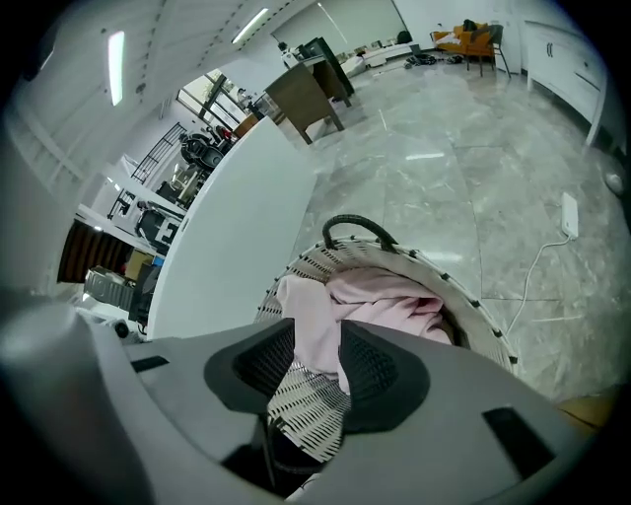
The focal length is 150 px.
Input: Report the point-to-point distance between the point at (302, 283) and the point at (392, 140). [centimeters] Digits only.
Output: 112.8
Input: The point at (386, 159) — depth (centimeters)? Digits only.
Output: 79.7
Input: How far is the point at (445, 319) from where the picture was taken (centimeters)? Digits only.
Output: 21.8
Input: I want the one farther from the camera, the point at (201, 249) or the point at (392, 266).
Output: point at (201, 249)
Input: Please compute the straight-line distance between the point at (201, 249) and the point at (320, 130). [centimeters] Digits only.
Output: 182.8
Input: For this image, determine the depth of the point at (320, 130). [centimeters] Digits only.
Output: 154.9
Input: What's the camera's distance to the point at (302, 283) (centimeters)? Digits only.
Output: 26.1
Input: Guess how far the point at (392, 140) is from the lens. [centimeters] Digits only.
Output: 84.0
